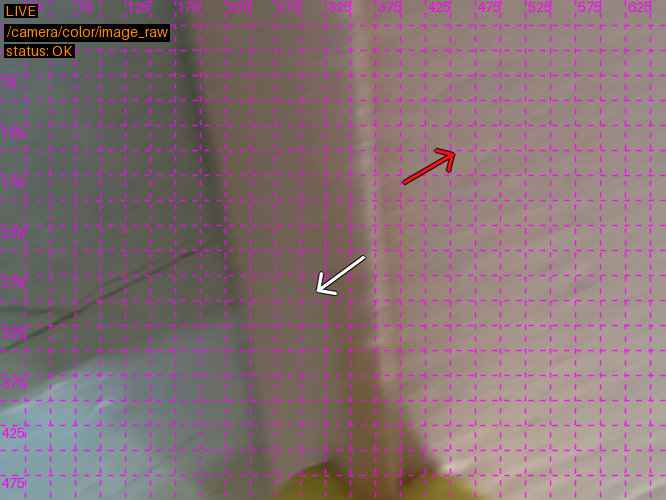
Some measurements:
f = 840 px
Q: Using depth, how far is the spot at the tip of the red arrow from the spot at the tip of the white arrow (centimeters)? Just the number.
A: 1.9
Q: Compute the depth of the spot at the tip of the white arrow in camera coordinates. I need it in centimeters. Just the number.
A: 8.5
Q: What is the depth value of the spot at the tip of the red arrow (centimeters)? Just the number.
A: 8.3
